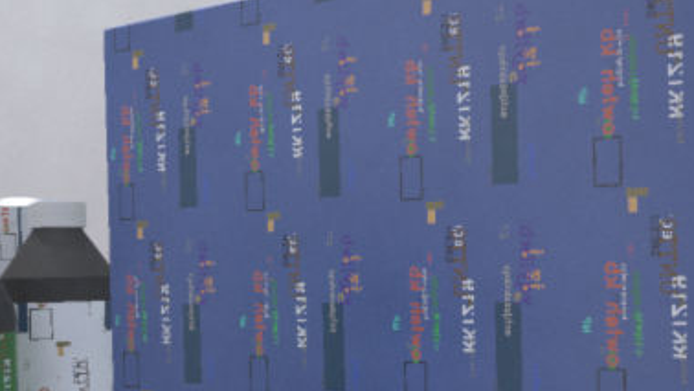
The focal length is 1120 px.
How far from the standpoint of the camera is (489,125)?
362mm

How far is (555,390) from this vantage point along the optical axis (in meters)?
0.345

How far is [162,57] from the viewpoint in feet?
1.474

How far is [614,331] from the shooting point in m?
0.335

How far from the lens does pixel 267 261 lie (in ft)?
1.358

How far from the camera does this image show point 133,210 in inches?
17.97

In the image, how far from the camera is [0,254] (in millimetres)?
619

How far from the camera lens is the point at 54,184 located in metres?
0.963

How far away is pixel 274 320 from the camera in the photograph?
411 mm
